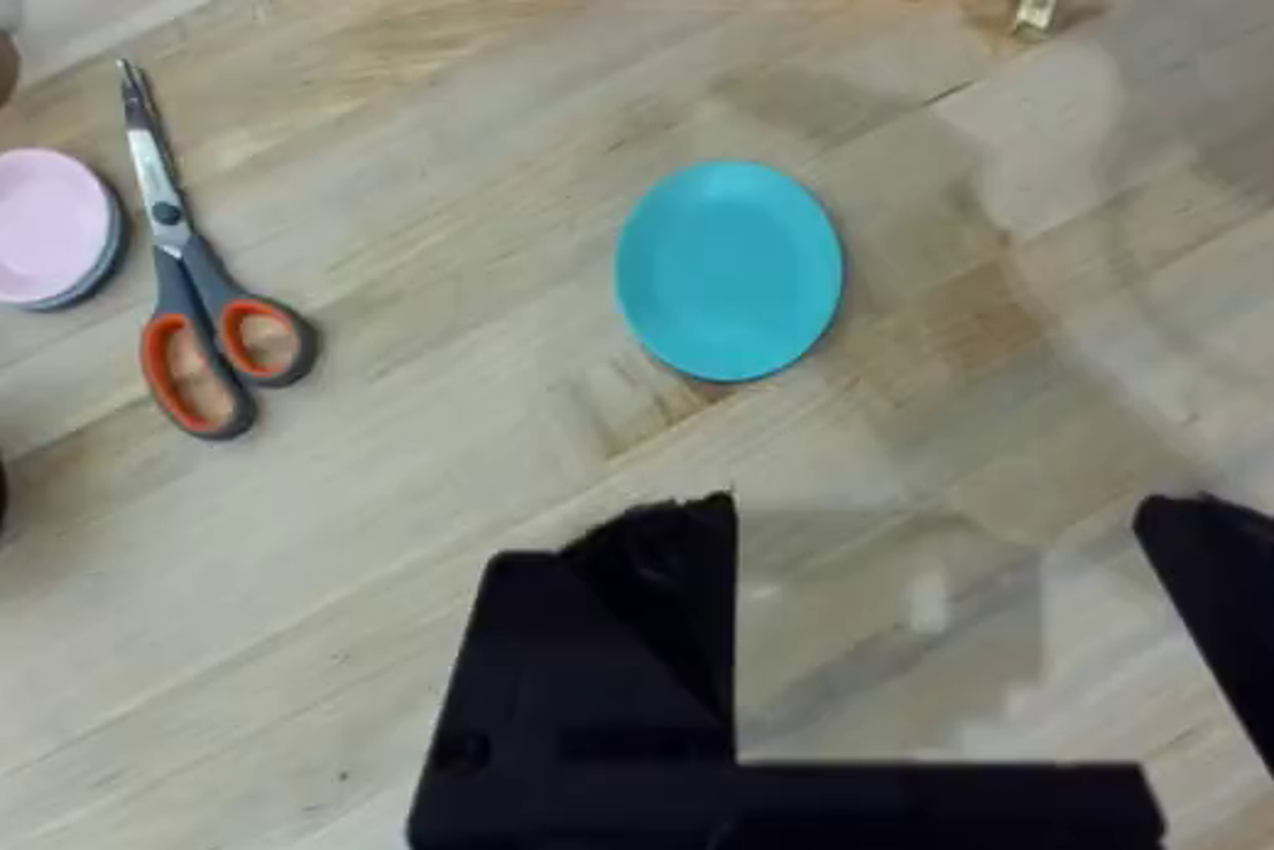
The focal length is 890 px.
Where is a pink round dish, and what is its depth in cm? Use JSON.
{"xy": [30, 226], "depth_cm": 44.8}
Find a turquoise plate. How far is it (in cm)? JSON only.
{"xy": [731, 270], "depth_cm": 45.5}
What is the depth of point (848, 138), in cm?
47.1
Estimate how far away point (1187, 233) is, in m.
0.465
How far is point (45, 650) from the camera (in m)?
0.427
